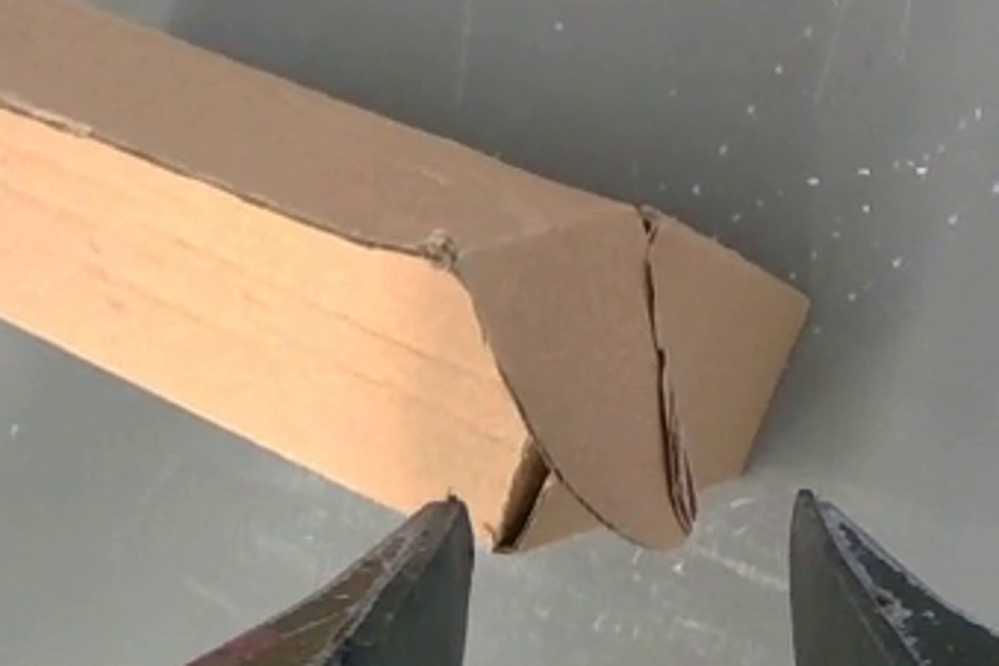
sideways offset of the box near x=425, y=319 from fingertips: left 35 millimetres
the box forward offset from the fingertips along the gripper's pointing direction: 49 millimetres
